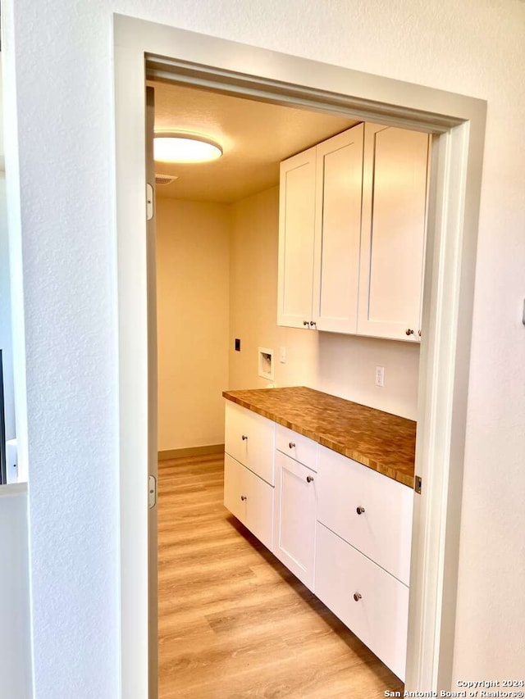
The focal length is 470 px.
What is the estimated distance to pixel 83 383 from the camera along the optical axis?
1.03 m

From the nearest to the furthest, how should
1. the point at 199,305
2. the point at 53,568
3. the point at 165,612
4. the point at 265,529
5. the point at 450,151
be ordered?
the point at 53,568
the point at 450,151
the point at 165,612
the point at 265,529
the point at 199,305

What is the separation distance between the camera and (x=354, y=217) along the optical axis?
238cm

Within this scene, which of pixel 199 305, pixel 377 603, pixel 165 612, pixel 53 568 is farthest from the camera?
pixel 199 305

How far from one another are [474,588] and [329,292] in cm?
156

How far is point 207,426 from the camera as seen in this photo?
15.4 ft

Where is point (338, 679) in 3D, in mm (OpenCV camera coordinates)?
(310, 1352, 1938)

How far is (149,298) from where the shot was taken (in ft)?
3.71

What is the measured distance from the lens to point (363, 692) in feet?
6.17

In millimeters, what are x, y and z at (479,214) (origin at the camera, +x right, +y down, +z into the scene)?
(650, -406, 1419)

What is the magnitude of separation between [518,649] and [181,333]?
354cm

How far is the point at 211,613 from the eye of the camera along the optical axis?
2.33 meters

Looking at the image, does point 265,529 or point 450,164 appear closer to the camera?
point 450,164

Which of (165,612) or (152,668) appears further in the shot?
(165,612)

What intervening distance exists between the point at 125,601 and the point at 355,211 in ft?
6.44

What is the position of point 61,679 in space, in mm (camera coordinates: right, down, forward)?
(-450, 739, 1059)

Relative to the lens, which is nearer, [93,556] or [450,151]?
[93,556]

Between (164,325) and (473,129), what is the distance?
345 centimetres

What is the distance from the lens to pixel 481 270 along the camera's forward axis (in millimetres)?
1445

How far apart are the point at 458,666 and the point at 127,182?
176cm

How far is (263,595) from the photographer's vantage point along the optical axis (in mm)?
2488

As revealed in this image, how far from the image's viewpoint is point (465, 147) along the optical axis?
4.51 ft

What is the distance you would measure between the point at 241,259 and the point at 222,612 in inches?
117
